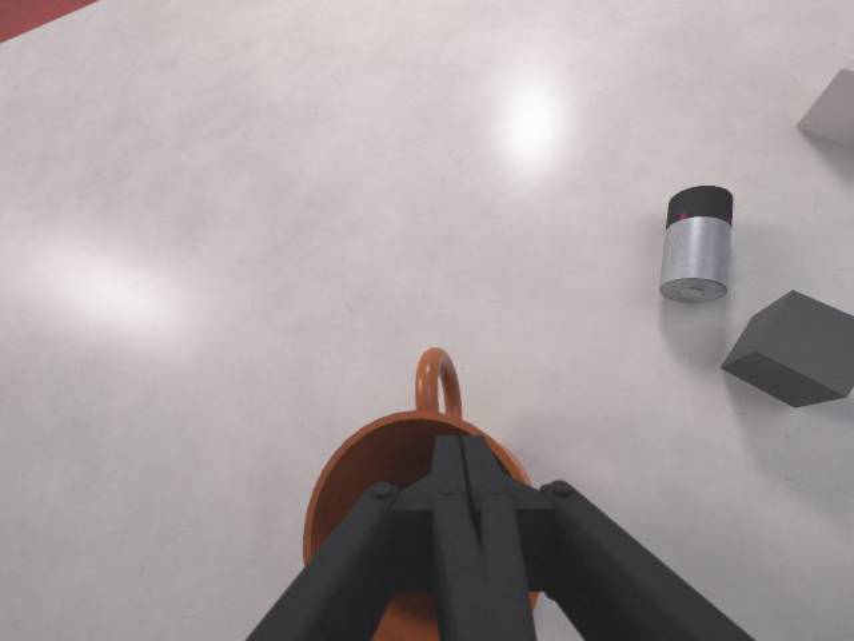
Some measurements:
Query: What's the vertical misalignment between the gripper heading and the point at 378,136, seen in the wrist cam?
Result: up by 158 mm
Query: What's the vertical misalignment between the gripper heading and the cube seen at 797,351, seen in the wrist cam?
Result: up by 18 mm
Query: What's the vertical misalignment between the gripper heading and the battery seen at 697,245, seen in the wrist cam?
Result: up by 66 mm
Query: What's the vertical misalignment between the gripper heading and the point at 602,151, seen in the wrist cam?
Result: up by 133 mm
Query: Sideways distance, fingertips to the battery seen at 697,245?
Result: right by 141 mm
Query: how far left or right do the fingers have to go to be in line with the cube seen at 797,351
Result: right by 165 mm
